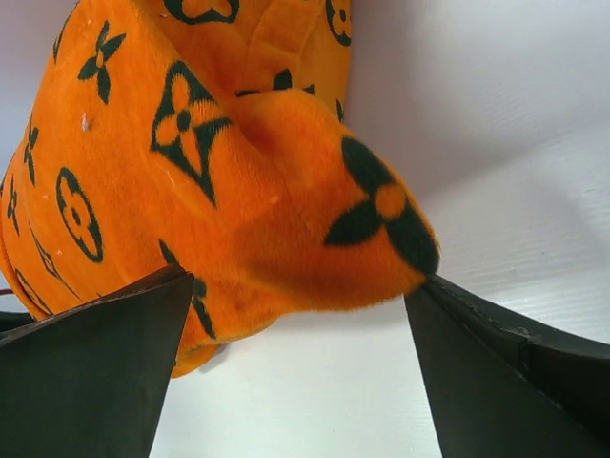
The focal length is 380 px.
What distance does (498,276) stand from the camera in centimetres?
27.9

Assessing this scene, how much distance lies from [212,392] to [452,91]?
1.626ft

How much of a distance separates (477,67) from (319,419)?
0.375 m

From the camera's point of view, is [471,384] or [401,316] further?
[401,316]

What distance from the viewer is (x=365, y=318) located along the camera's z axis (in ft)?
1.196

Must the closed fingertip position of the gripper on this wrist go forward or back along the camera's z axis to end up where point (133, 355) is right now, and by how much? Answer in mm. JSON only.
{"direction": "back", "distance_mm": 52}

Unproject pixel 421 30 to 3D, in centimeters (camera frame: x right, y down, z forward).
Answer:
(10.8, -17.3, 31.7)

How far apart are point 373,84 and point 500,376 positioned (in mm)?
314

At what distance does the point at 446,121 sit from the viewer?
0.303 meters

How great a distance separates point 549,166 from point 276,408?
385mm

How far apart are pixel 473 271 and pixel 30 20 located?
0.589 metres

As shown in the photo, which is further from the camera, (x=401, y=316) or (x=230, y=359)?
(x=230, y=359)

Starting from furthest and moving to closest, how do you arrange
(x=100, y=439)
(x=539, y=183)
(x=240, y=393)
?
1. (x=240, y=393)
2. (x=539, y=183)
3. (x=100, y=439)

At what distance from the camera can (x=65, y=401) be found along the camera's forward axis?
0.225 feet

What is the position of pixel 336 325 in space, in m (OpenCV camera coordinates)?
(0.040, 0.102, 0.389)

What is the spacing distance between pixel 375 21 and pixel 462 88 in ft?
0.362

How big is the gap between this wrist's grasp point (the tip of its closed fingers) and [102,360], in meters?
0.080

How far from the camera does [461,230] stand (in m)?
0.298

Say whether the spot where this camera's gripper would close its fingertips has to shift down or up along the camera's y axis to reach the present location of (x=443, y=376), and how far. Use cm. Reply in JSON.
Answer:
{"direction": "down", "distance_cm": 2.5}

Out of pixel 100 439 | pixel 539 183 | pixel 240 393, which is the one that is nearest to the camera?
pixel 100 439

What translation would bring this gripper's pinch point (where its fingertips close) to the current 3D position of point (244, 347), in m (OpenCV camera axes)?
(-0.069, 0.139, 0.342)

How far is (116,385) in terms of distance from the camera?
0.088 m

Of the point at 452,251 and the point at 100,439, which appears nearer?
the point at 100,439

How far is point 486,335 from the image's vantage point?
8.5 centimetres

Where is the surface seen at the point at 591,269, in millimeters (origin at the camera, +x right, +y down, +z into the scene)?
(195, 27, 240)

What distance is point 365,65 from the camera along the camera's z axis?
350 millimetres

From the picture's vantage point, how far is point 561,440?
0.065 metres
